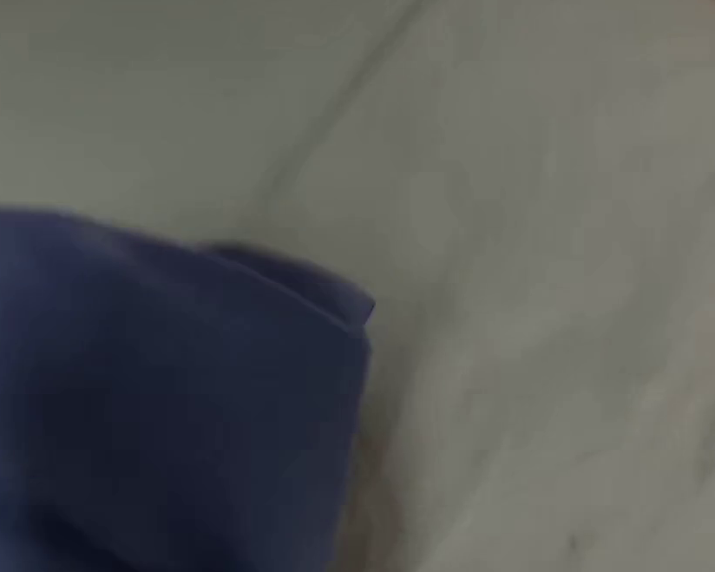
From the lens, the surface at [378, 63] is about 21 centimeters away.
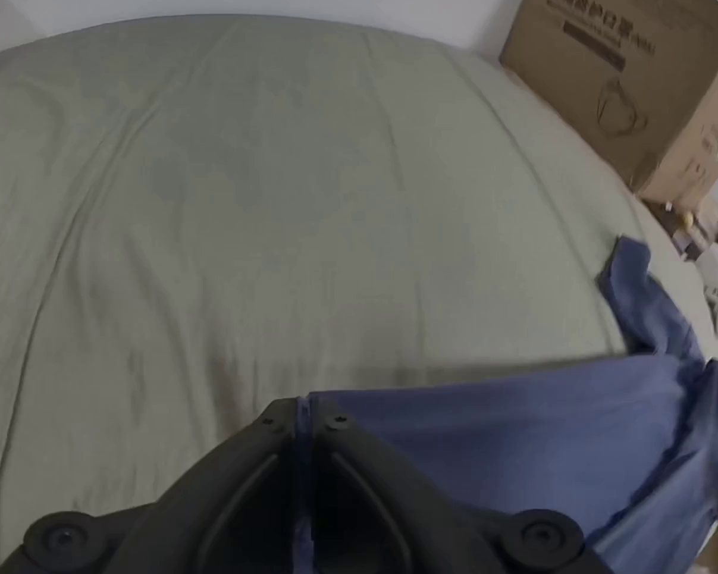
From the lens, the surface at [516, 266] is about 30 centimeters away.
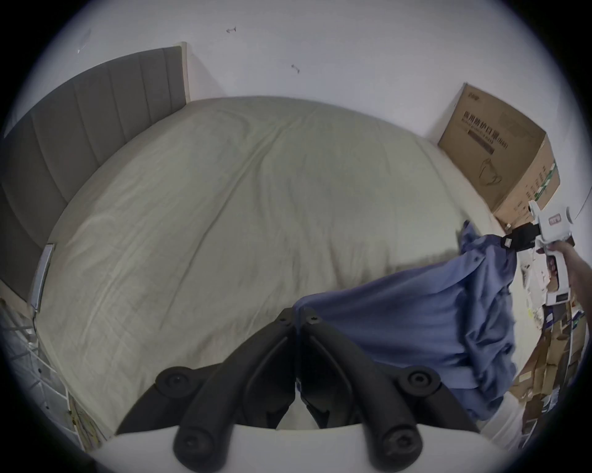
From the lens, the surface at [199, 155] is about 31 centimeters away.
